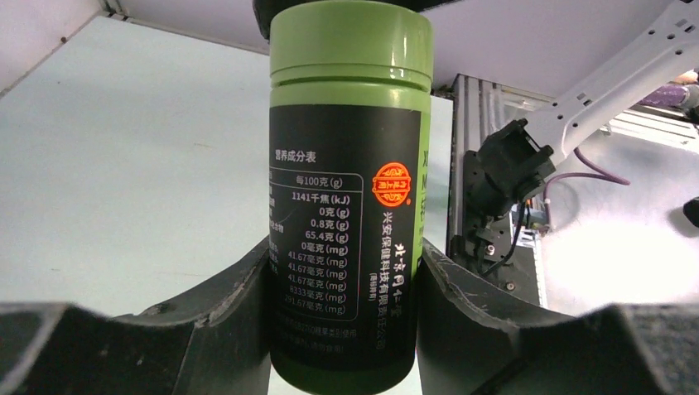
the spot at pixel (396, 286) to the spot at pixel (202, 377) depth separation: 37 mm
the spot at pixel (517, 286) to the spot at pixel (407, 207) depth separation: 377 mm
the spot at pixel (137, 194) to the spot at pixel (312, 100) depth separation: 394 mm
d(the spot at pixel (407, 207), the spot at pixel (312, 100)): 39 mm
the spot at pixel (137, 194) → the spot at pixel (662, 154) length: 921 mm
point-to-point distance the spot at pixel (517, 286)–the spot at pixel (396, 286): 442 mm
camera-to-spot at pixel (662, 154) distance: 680 mm
